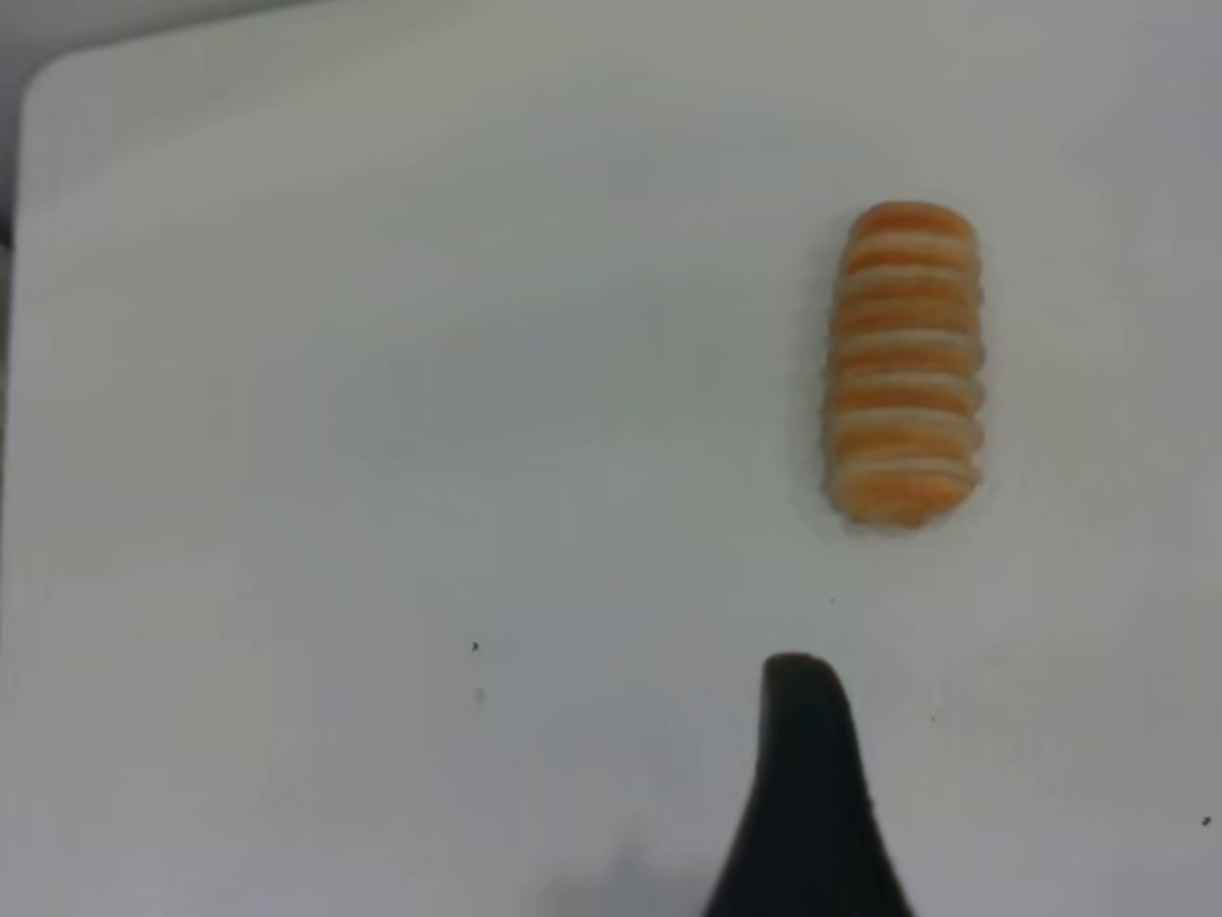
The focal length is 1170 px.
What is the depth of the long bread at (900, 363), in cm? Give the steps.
Physical size ≈ 6.3 cm
Edges: (827, 361), (980, 367)
Size in the image = √((980 − 827)² + (367 − 361)²) = 153 px
Depth = focal length × physical size / size in the image = 1170 × 6.3 / 153 = 48.2 cm
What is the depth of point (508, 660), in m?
0.501
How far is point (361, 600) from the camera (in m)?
0.518
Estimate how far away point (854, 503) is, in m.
0.480
